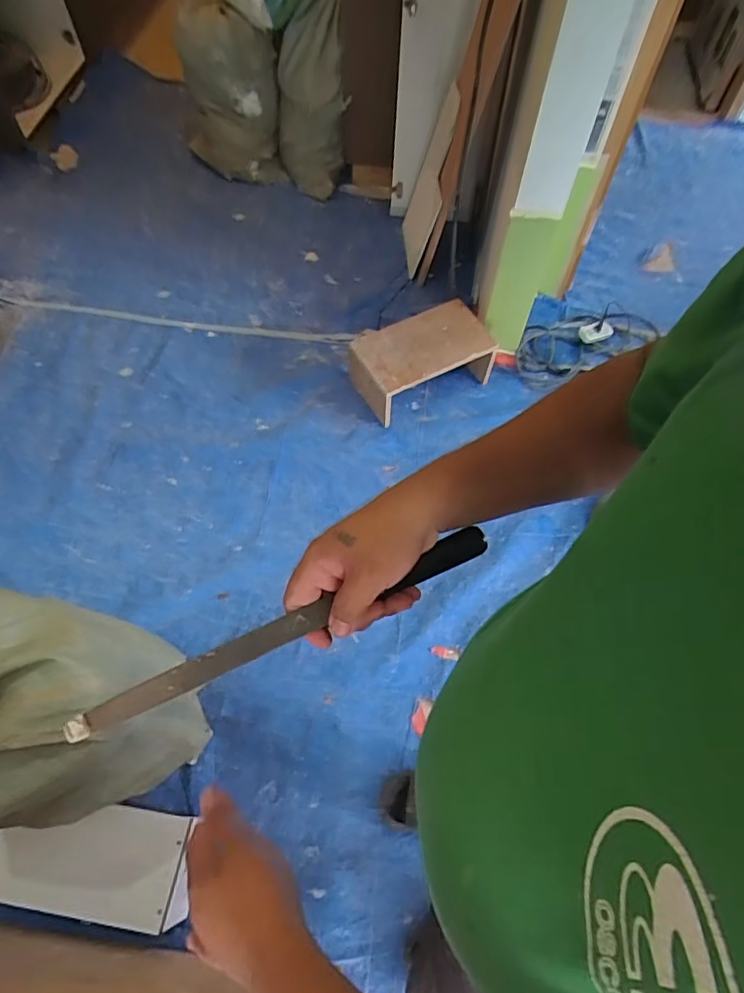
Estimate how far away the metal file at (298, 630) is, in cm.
41.3
